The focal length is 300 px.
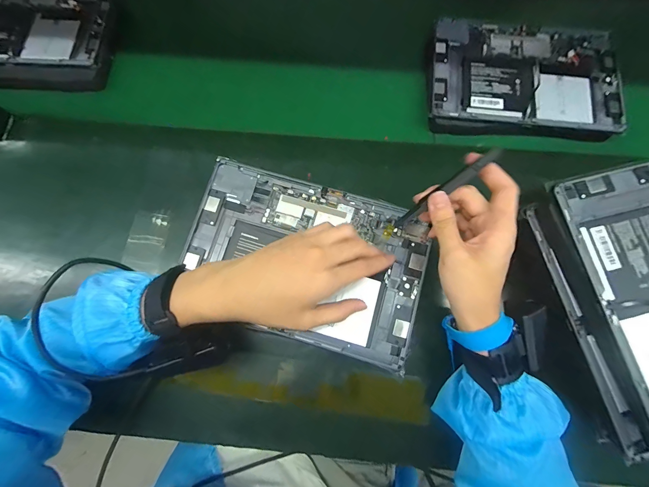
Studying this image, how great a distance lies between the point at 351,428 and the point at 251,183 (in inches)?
11.88

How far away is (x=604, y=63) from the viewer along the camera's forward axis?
43.5 cm

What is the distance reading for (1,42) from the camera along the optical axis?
459mm

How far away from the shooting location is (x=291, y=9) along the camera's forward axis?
1.842ft

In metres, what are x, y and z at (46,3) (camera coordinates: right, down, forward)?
(-0.441, -0.380, 0.482)

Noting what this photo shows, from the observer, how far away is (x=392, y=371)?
0.304 m

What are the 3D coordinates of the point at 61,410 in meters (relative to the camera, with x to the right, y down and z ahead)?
(-0.239, 0.152, 0.277)

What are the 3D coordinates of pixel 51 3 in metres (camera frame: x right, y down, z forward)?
(-0.433, -0.382, 0.484)

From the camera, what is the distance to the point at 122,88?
46.5 centimetres

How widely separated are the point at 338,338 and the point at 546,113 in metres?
0.407

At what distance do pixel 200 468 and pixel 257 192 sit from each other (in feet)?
1.290

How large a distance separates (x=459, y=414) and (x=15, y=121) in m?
0.671

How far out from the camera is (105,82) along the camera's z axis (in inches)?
18.18

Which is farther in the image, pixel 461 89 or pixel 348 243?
pixel 461 89

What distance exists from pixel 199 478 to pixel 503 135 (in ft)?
2.047

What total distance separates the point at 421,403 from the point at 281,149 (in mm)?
367

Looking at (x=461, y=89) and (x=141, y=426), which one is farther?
(x=461, y=89)

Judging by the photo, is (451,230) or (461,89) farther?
(461,89)

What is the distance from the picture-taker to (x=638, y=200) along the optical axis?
0.311 metres

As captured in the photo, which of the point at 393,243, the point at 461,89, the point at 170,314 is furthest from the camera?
the point at 461,89

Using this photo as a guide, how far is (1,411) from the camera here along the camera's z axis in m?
0.246

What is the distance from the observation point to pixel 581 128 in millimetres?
407

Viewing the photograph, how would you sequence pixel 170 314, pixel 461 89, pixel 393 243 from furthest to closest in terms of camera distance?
pixel 461 89
pixel 393 243
pixel 170 314
